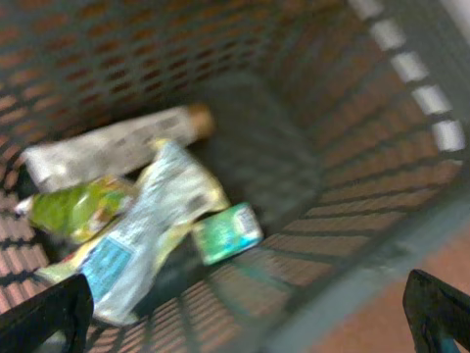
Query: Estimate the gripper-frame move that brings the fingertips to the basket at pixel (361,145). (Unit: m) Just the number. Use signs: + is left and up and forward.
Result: [-0.129, -0.058, 0.279]
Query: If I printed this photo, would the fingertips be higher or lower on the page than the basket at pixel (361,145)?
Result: lower
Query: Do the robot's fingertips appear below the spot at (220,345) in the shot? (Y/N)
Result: N
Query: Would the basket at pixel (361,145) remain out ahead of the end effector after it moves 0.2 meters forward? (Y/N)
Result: Y
